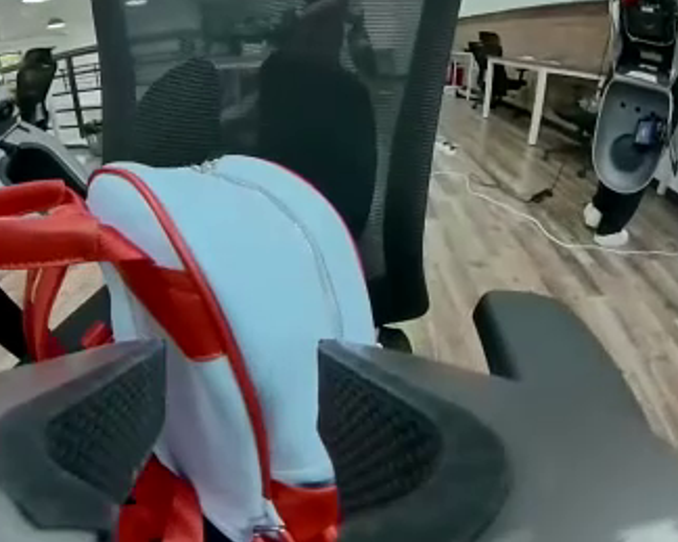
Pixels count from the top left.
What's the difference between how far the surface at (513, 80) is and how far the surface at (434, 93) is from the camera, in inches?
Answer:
137.4
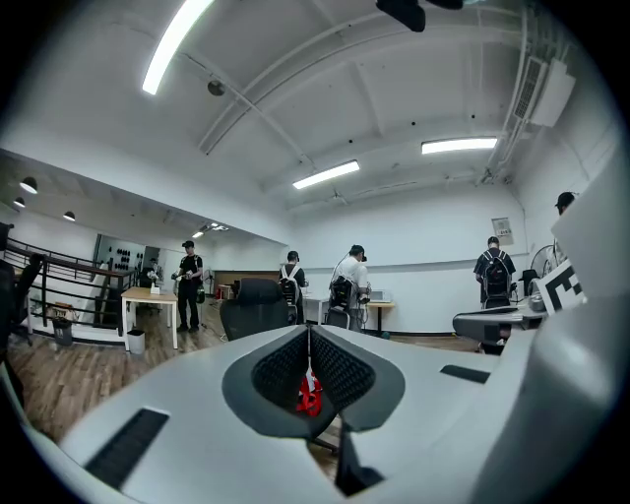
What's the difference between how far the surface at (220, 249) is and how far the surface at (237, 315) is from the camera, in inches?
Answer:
210.0
